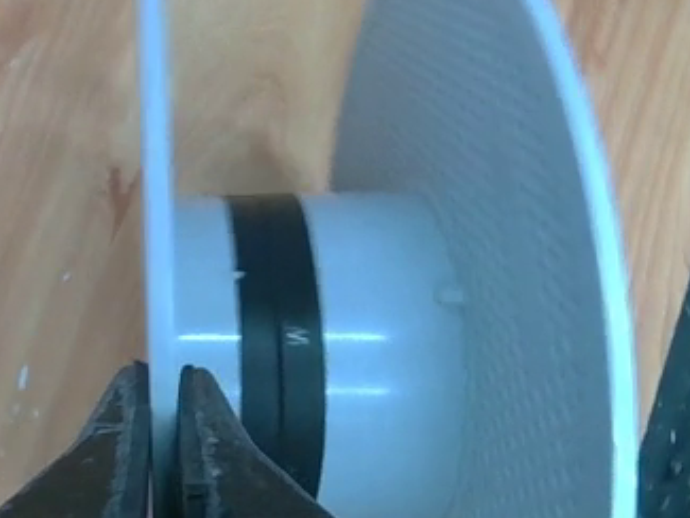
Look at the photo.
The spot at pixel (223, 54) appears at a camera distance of 33.9 cm.
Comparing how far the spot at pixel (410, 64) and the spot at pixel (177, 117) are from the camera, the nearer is the spot at pixel (410, 64).
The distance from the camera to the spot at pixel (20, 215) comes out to 31.5 cm.
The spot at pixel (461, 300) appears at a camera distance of 18.9 cm.
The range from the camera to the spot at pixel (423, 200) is 20.4 cm.
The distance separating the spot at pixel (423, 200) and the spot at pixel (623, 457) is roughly 7.7 cm.
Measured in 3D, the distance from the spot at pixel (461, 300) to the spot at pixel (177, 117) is 17.6 cm.
